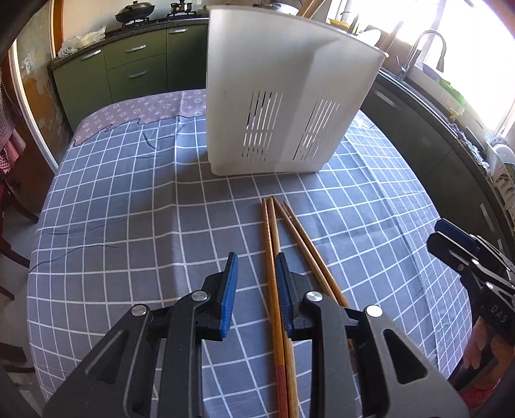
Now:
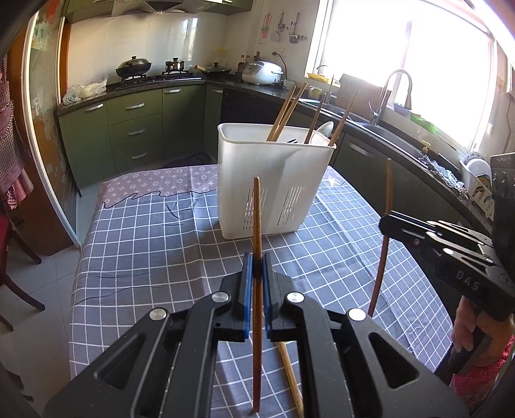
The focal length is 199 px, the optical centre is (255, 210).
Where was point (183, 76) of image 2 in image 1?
[190, 17]
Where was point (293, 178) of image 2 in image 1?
[325, 84]
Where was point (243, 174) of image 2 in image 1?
[242, 62]
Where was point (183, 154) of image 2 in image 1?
hidden
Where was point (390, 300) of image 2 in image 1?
[426, 284]
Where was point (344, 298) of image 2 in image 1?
[377, 277]
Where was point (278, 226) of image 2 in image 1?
[295, 162]
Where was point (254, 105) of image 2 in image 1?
hidden
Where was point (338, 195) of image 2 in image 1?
[367, 138]
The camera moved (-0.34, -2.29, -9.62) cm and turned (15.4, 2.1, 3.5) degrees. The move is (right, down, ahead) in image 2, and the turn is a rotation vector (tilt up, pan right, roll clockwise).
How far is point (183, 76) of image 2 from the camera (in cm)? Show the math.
Same point in image 1: (190, 17)
Lens distortion: too large to triangulate
Depth ~ 140.0 cm
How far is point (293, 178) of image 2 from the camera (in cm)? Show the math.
Same point in image 1: (325, 84)
Lens distortion: too large to triangulate
Depth ~ 24.3 cm
